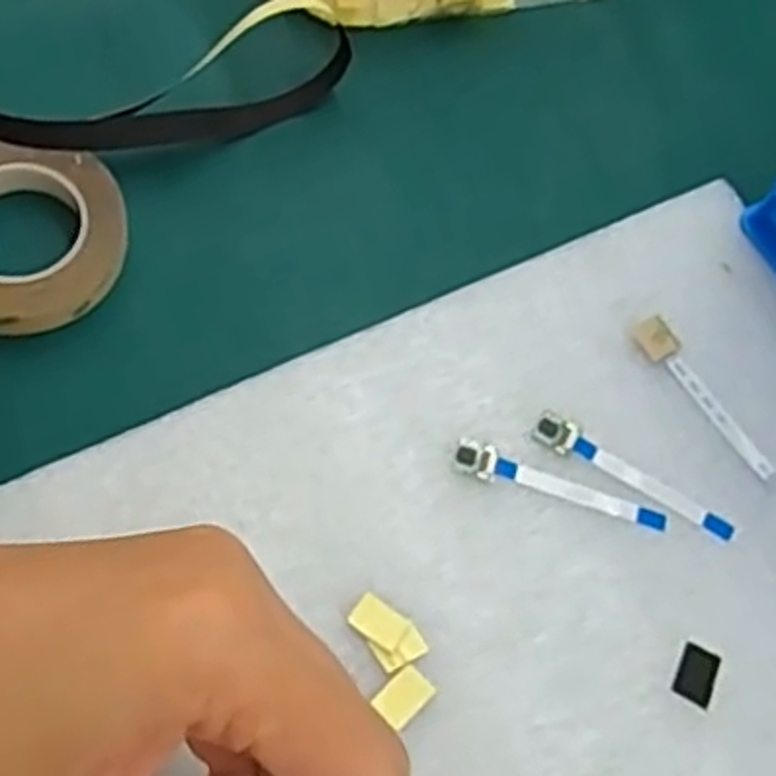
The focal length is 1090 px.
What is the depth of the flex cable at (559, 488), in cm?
30.1
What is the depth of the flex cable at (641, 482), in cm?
30.4
